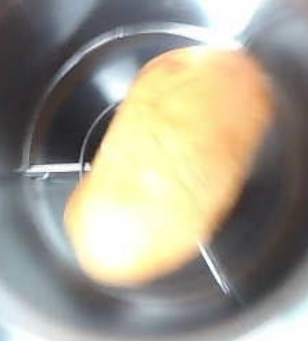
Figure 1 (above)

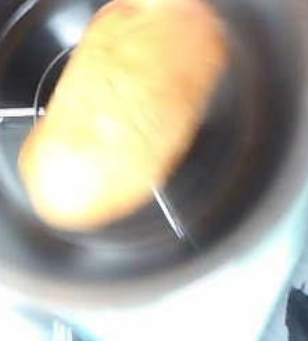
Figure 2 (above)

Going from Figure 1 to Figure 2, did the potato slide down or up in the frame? up
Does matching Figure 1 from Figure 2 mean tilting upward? yes
